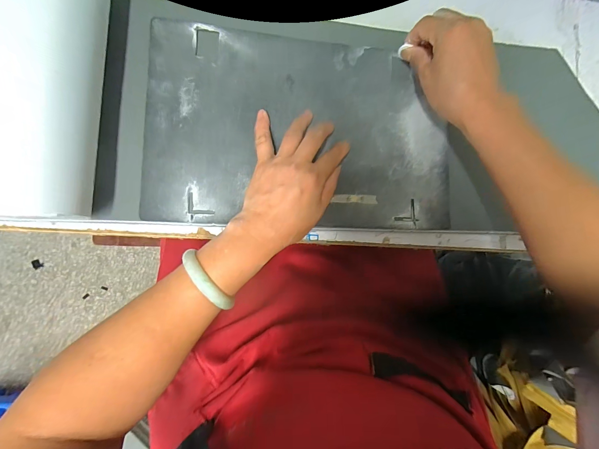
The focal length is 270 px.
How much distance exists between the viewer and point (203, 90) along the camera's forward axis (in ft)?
0.980

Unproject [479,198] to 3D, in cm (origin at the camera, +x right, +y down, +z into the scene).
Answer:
(22.8, -3.3, 33.7)

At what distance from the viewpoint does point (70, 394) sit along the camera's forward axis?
0.190 meters

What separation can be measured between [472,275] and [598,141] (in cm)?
41.1

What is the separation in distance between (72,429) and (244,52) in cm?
37.2

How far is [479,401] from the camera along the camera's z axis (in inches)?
12.78

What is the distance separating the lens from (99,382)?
198mm

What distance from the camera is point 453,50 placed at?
25.7cm

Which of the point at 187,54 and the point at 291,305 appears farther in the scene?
the point at 291,305

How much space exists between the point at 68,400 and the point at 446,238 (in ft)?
1.332

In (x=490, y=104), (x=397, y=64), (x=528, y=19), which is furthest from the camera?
(x=528, y=19)

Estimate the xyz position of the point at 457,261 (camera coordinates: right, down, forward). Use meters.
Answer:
(0.435, 0.103, 0.734)

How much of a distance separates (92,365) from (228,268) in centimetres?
12.0

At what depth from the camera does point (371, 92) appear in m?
0.326

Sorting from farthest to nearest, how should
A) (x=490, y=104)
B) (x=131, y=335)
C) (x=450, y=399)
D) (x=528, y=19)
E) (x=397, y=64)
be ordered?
1. (x=528, y=19)
2. (x=397, y=64)
3. (x=450, y=399)
4. (x=490, y=104)
5. (x=131, y=335)

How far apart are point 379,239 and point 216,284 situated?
0.208 metres

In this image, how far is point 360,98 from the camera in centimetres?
32.3

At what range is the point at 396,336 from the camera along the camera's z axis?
371 mm

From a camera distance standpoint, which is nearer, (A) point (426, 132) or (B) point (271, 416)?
(B) point (271, 416)

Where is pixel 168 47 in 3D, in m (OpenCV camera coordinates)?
(-0.144, -0.194, 0.293)

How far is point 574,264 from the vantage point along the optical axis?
23.5cm

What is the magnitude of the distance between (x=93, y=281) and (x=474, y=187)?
1183 millimetres

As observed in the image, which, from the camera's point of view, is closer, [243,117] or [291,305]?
[243,117]
